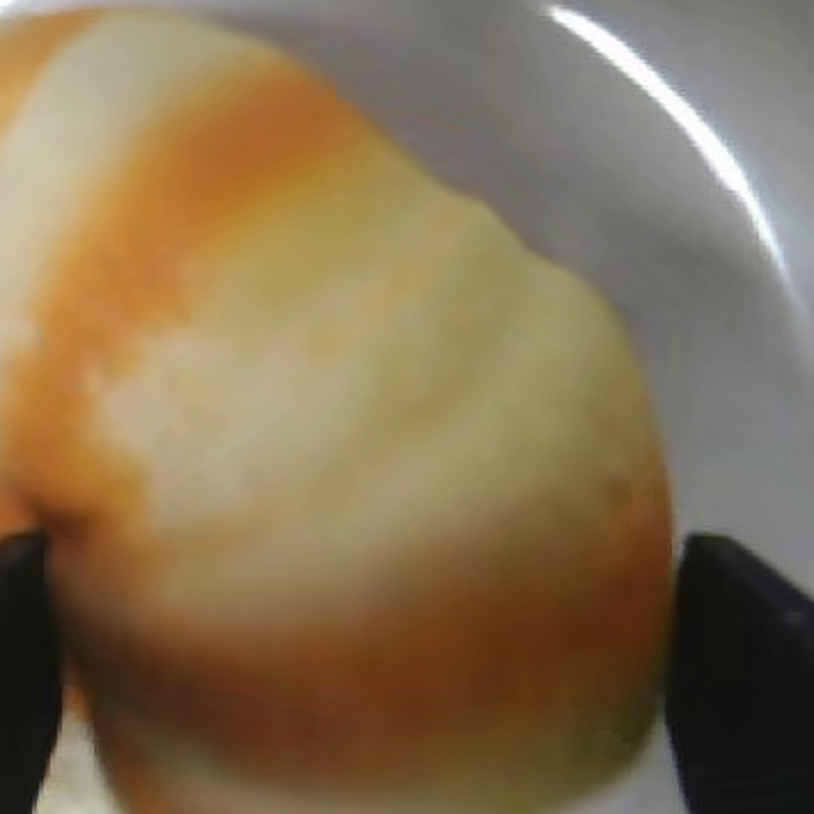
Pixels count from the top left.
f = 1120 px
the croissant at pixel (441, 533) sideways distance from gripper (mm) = 7 to the right
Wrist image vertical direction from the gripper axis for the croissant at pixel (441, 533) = up
